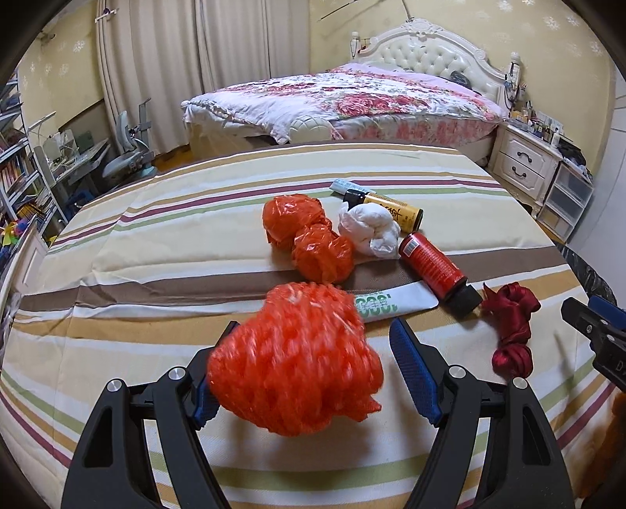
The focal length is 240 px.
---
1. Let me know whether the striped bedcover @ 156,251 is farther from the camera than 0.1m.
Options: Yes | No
Yes
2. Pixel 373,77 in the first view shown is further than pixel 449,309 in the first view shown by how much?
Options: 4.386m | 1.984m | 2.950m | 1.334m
1.334m
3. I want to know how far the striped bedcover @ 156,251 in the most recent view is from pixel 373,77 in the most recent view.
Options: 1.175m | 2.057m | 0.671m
2.057m
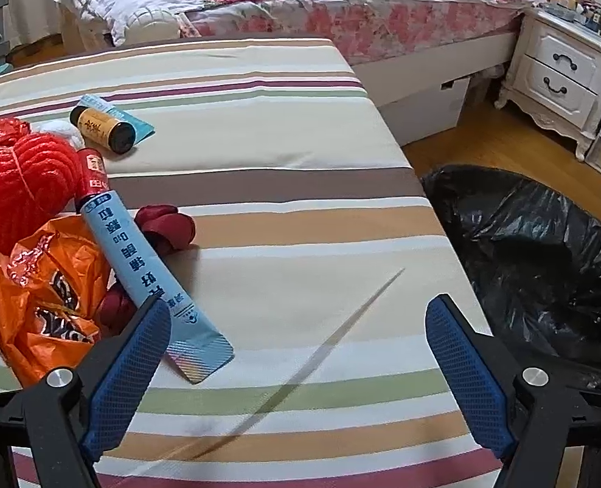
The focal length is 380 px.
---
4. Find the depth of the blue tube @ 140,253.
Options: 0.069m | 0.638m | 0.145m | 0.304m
0.145m
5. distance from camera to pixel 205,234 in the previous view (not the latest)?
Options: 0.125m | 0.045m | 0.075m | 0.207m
0.207m
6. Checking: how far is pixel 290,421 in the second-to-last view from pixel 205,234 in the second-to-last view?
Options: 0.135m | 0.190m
0.190m
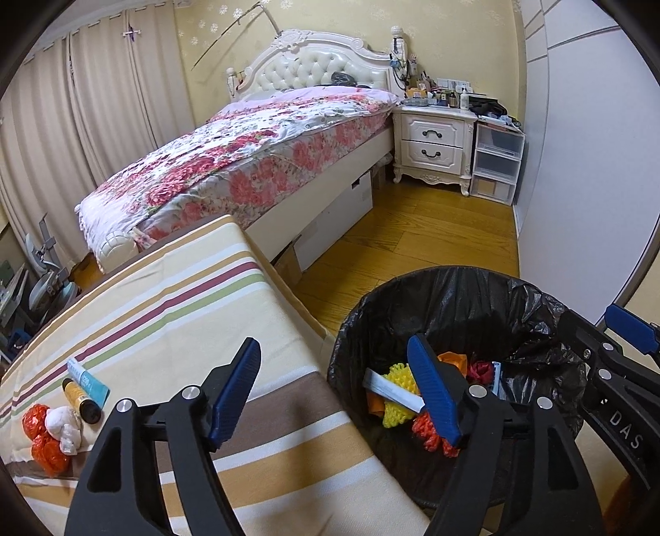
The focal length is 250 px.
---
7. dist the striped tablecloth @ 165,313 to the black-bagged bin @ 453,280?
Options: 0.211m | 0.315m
0.315m
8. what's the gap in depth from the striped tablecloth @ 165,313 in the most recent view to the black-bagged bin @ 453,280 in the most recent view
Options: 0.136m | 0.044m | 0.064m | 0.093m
0.093m
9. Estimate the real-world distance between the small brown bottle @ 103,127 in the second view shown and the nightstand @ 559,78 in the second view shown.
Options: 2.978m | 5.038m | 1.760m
1.760m
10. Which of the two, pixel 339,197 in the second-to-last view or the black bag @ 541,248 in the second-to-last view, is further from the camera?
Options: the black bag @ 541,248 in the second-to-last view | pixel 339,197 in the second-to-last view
the black bag @ 541,248 in the second-to-last view
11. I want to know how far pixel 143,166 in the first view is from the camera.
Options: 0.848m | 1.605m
1.605m
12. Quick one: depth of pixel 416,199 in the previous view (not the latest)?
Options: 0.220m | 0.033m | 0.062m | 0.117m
0.220m
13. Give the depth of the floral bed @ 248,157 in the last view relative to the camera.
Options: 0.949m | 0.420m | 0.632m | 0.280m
0.632m
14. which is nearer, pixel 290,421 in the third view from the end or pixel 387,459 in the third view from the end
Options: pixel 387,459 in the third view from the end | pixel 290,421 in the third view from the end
pixel 290,421 in the third view from the end
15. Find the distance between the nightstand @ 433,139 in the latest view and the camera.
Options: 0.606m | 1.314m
1.314m
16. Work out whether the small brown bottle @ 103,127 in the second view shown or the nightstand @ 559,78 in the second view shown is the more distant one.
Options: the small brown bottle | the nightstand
the nightstand
